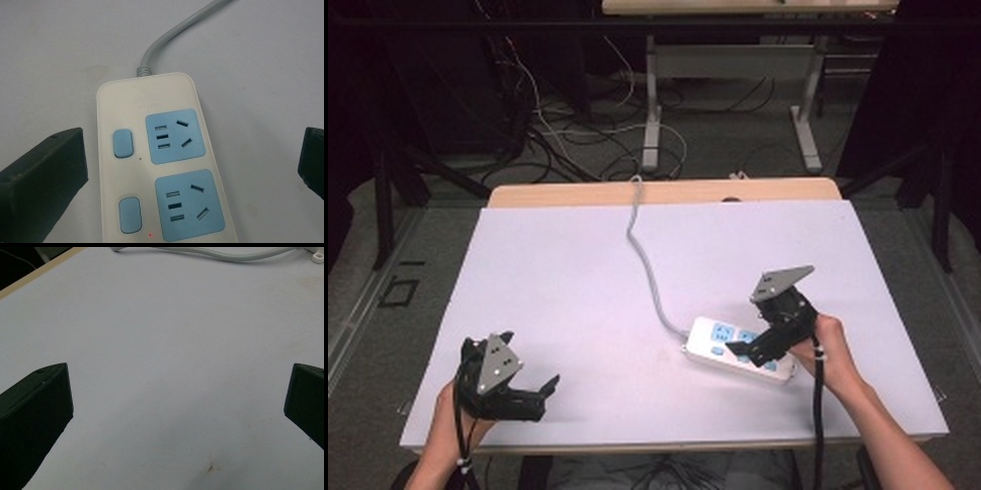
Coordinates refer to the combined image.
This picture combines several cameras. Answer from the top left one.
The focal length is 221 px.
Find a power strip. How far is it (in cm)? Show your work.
Location: (161, 161)
Opposite edges: (99, 162), (213, 157)
Size in pixels = √((213 − 99)² + (162 − 157)²) = 114 px
True size ≈ 6.9 cm
Depth = focal length × true size ÷ size in pixels = 221 × 6.9 ÷ 114 = 13.4 cm
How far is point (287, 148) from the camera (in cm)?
16.8
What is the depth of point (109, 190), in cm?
12.5
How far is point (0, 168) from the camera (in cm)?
15.7
